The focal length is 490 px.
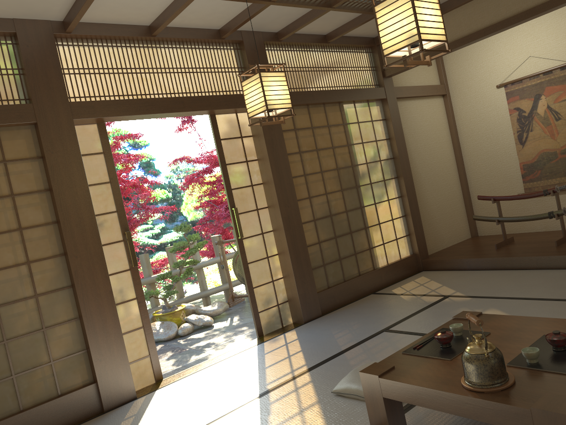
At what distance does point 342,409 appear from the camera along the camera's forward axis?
2.91 metres

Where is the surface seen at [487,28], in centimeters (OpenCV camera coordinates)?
(211, -190, 507)

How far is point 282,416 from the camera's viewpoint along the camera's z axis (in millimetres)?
2973

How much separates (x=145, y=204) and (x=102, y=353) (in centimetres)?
381

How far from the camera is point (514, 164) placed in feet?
21.4

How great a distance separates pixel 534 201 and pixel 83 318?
18.3 ft

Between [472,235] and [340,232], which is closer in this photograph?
[340,232]

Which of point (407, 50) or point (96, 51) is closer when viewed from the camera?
point (407, 50)

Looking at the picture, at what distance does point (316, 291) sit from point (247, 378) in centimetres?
168

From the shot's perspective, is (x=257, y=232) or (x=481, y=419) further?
(x=257, y=232)

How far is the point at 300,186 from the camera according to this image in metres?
5.25

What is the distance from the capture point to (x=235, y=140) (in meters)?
4.92

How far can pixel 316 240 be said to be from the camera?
5.31 m

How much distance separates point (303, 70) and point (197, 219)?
6379 millimetres

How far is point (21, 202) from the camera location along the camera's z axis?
11.7 ft

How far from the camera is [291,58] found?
535cm

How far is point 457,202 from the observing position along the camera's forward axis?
7.01m

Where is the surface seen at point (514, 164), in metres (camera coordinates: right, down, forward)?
(3.08, -0.64, 6.52)

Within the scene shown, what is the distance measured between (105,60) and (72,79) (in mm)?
343

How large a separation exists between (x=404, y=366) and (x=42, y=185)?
287 cm

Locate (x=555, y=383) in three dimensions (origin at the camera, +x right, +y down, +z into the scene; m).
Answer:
(1.10, 0.69, 1.98)

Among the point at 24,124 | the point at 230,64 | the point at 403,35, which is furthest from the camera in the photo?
the point at 230,64

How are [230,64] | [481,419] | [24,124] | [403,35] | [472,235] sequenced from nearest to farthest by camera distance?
[481,419]
[403,35]
[24,124]
[230,64]
[472,235]
